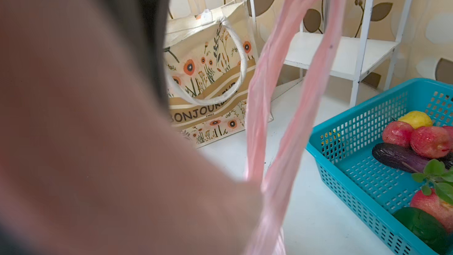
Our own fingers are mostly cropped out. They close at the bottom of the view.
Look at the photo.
What's the approach distance from the fingertips to the red fruit at (430, 138)? No need to be exact. Spell it out.
Answer: two hundred sixty-five millimetres
How far do I need to slide sideways to line up with the red fruit at (430, 138)? No need to be exact. Spell it out.
Answer: right three hundred forty-four millimetres
